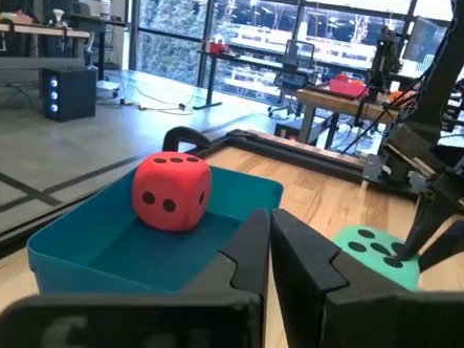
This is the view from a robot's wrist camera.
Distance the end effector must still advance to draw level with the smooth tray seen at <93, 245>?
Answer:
20.6 cm
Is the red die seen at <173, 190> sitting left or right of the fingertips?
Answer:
Left
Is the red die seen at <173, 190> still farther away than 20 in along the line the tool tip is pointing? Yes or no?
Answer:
No
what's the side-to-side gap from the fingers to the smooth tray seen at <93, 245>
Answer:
Left: 16.5 cm
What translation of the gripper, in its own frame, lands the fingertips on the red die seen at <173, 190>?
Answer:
Left: 9.0 cm, down: 11.1 cm, forward: 26.5 cm
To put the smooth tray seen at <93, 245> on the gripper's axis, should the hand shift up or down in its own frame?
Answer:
Down
